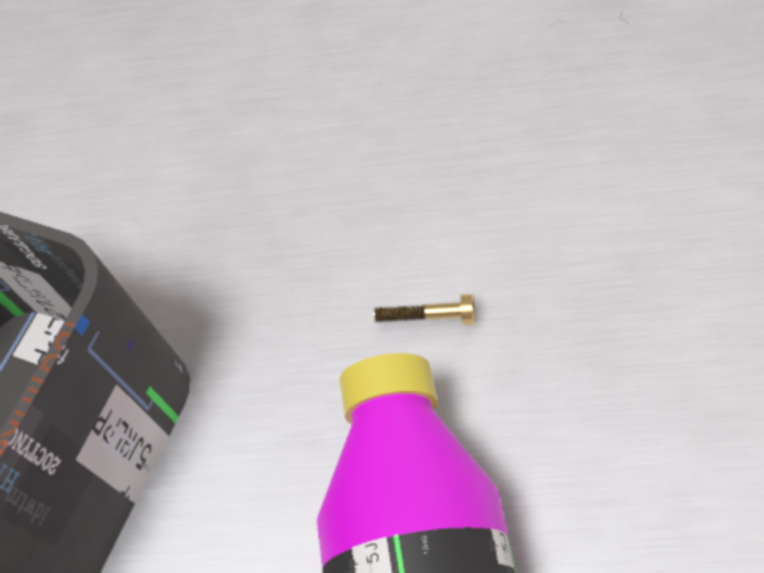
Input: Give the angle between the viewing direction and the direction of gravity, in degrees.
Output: 29°
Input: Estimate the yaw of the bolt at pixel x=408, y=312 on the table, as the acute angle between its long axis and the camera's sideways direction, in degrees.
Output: 0°
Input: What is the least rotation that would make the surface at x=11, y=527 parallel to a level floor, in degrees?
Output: 90°
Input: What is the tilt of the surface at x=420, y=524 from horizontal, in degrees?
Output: 10°
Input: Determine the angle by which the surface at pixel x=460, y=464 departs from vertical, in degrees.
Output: 36°
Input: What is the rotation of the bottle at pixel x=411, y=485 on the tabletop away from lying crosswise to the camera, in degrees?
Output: 81°
